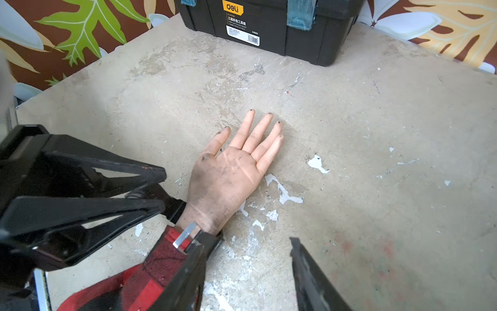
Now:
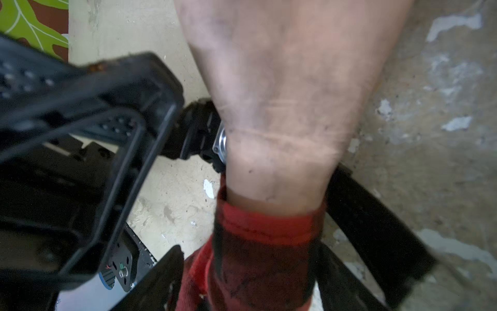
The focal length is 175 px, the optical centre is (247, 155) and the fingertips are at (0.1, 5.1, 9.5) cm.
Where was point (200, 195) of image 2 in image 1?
[130, 232]
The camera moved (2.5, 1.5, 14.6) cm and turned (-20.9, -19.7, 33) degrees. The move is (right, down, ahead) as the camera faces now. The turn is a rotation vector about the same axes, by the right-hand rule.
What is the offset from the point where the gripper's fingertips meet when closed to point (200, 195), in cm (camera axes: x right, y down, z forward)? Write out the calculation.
Same point in image 1: (130, 232)
Lens distortion: small, but non-square pixels can throw off triangulation
Depth by eye: about 17.0 cm
Right of the camera: about -4.5 cm
Down from the camera: about 3.7 cm
From the fingertips = (right, down, depth) - fingertips = (-4.5, 3.7, 17.0) - (0.1, 5.1, 9.5) = (-4.6, -1.4, 7.5) cm
Between the fingers? no
